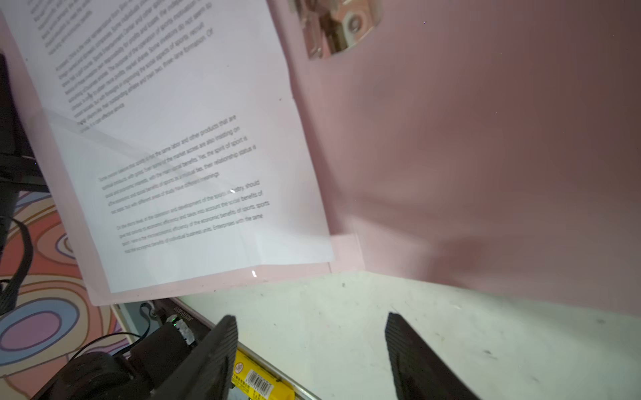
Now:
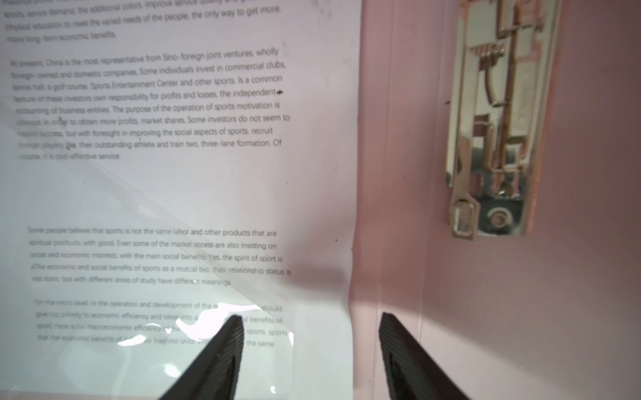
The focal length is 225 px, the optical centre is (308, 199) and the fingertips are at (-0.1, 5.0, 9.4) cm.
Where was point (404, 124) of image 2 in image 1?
out of view
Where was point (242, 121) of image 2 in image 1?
[181, 29]
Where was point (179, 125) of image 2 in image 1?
[146, 58]
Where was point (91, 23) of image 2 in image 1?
[78, 11]
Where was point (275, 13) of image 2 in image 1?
out of view
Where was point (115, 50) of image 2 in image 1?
[95, 23]
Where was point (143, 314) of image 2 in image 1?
[174, 217]
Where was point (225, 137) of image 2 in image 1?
[175, 50]
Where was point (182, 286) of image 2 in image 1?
[190, 188]
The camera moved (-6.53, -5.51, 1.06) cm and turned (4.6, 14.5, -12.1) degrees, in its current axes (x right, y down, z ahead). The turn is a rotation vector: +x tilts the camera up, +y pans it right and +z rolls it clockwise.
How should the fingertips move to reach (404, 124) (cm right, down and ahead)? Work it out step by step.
In image 1: out of view, so can't triangulate
Estimated depth ≈ 10.0 cm
Right of the camera ≈ 4.3 cm
Down from the camera ≈ -3.1 cm
From the fingertips = (right, down, depth) - fingertips = (4.3, -3.1, 10.0) - (-0.1, 5.0, 9.4) = (4.4, -8.1, 0.6) cm
Between the fingers? no
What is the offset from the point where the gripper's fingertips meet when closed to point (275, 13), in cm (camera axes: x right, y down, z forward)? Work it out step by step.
In image 1: out of view, so can't triangulate
Estimated depth ≈ 10.6 cm
Right of the camera ≈ -1.6 cm
Down from the camera ≈ -8.2 cm
From the fingertips = (right, down, depth) - fingertips = (-1.6, -8.2, 10.6) - (-0.1, 5.0, 9.4) = (-1.5, -13.2, 1.2) cm
Between the fingers? no
